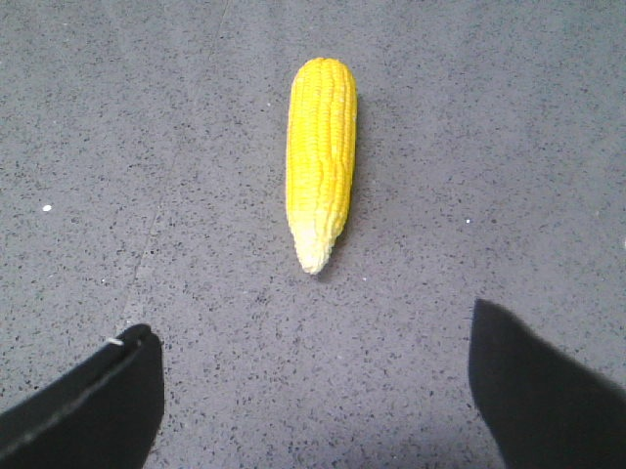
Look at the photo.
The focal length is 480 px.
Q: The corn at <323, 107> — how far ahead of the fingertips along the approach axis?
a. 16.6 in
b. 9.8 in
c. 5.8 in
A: b.
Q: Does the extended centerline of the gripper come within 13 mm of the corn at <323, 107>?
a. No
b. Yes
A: a.
